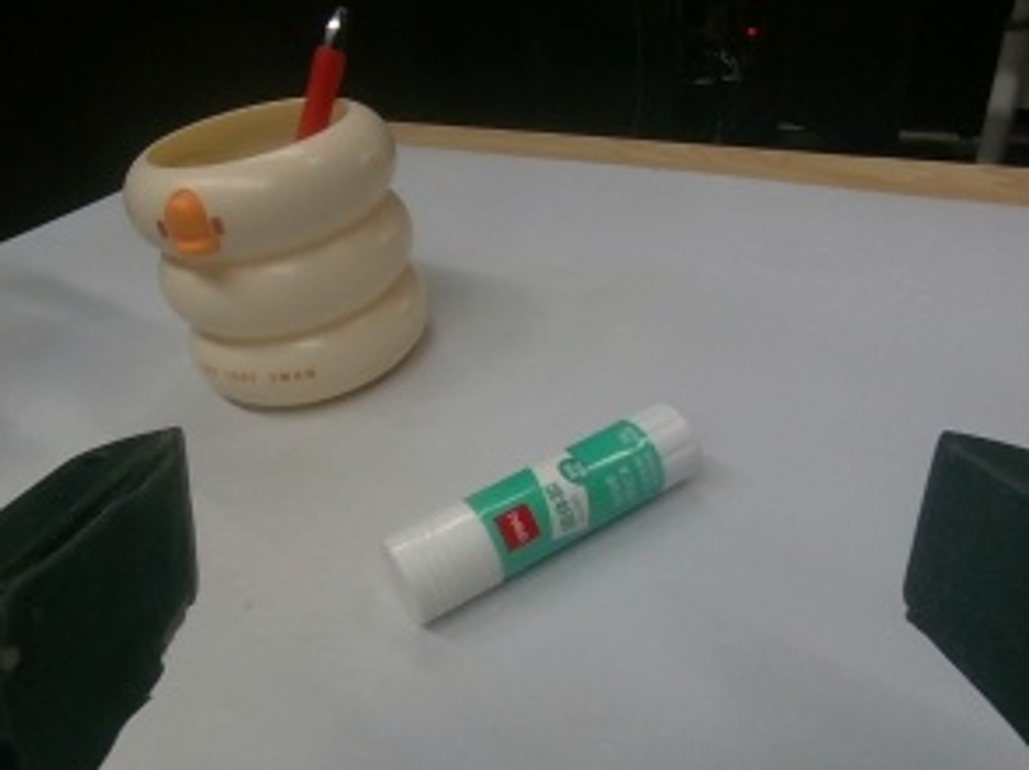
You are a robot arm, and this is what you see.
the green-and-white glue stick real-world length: 9.5 cm.
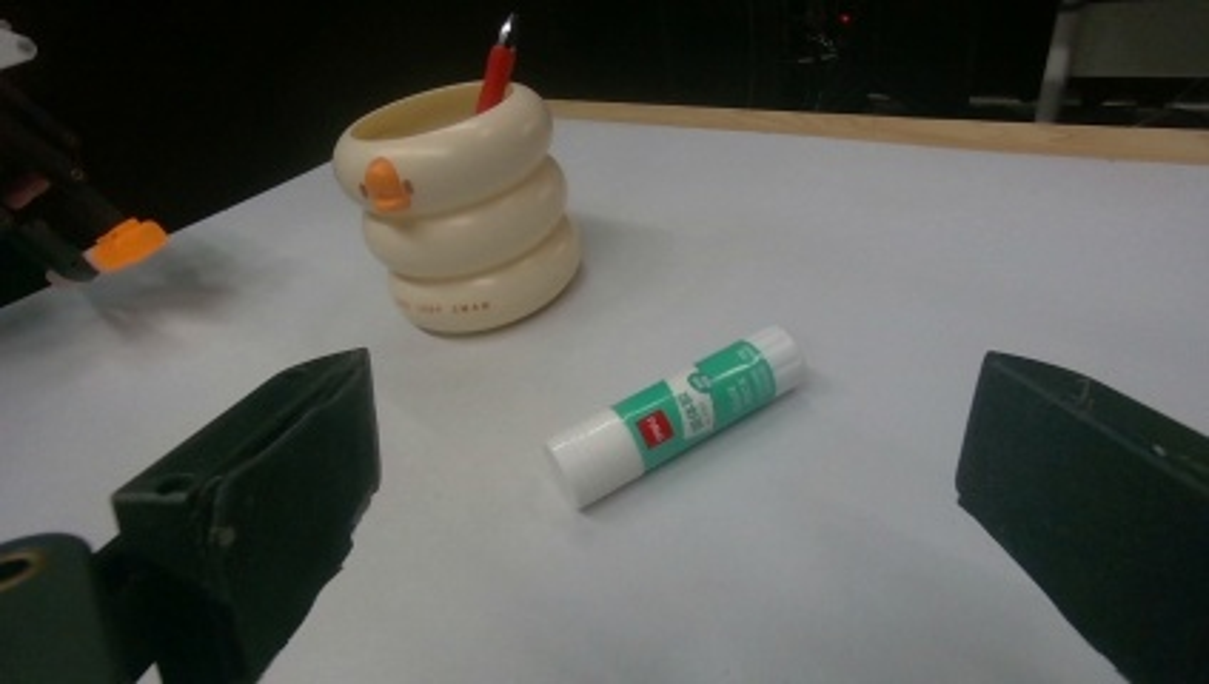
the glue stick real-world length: 9.7 cm.
